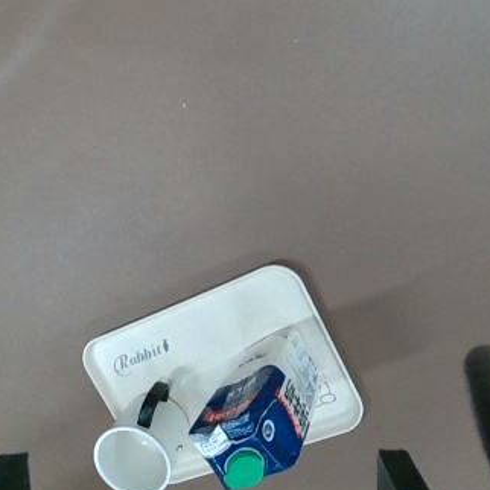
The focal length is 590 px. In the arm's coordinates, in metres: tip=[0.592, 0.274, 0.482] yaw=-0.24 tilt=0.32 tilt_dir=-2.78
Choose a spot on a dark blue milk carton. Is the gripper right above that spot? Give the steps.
Dark blue milk carton: pixel (250, 429)
Going straight down, the gripper lands at: (349, 171)
Offset right in the picture ≈ -0.054 m
Offset up in the picture ≈ -0.175 m
Picture right, in the arm's axes = (cos(yaw), sin(yaw)) = (cos(-0.24), sin(-0.24)) = (0.971, -0.238)
Picture up, in the arm's axes = (-sin(yaw), cos(yaw)) = (0.238, 0.971)
Move = offset right × picture right + offset up × picture up = -0.054 × (0.971, -0.238) + (-0.175) × (0.238, 0.971) = (-0.094, -0.157) m
Target = tip + move = (0.592, 0.274) + (-0.094, -0.157) = (0.498, 0.117) m
Length of the move = √((-0.094)² + (-0.157)²) = 0.183 m
Lined up (within 0.02 m)? 0.183 ≥ 0.02, so no
